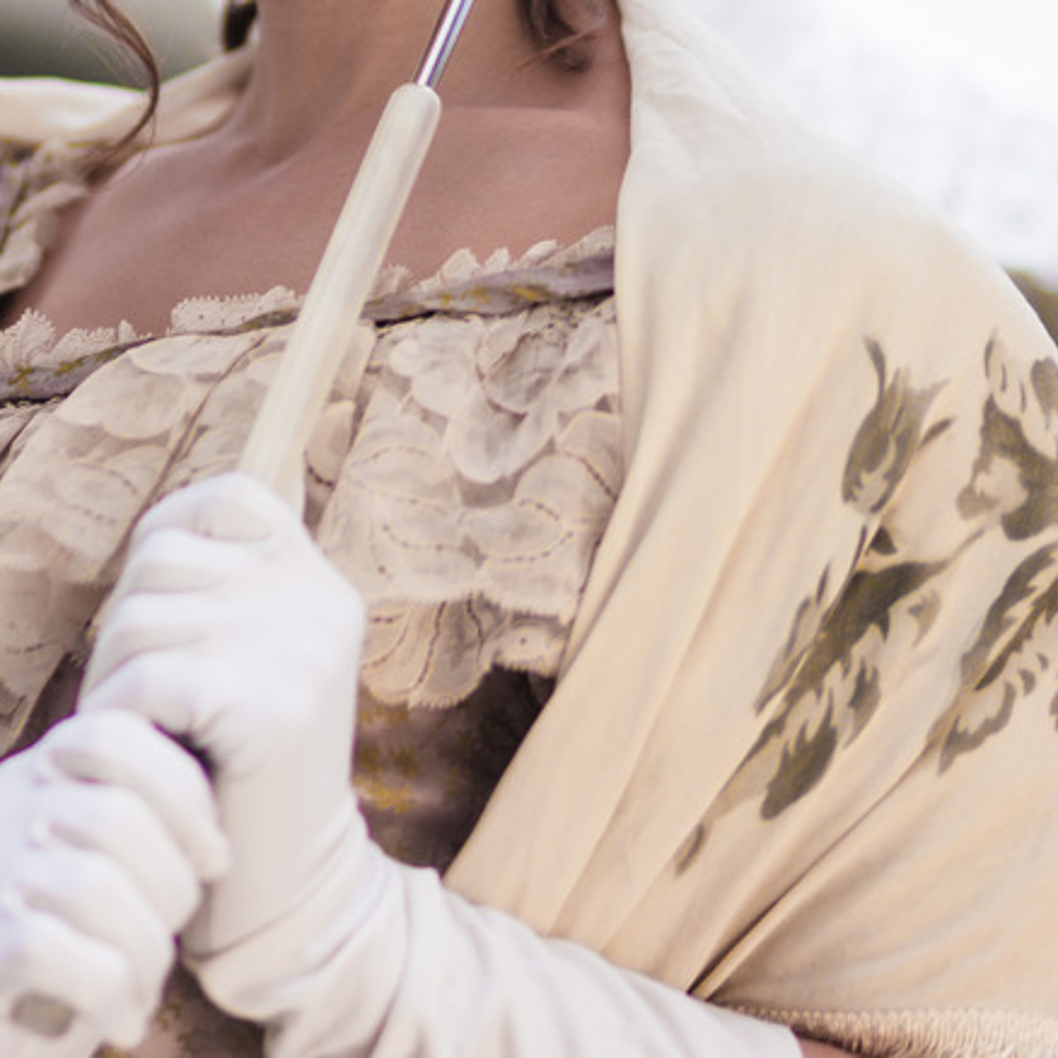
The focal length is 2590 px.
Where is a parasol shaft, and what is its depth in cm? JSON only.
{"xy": [339, 293], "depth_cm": 65.8}
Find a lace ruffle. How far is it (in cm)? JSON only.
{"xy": [64, 445], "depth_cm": 75.7}
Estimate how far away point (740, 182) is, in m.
0.739
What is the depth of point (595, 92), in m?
0.820
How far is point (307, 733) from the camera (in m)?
0.617
